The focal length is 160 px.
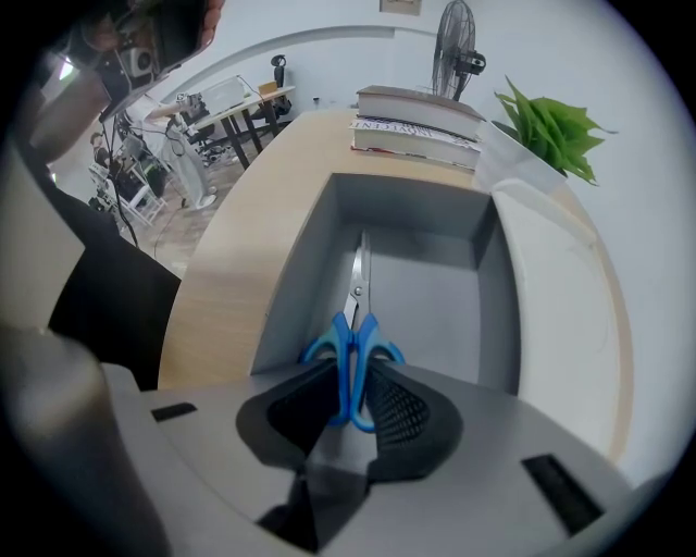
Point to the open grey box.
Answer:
(291,288)

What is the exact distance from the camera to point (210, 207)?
1242 mm

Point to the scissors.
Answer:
(356, 327)

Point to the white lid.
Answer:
(555, 295)
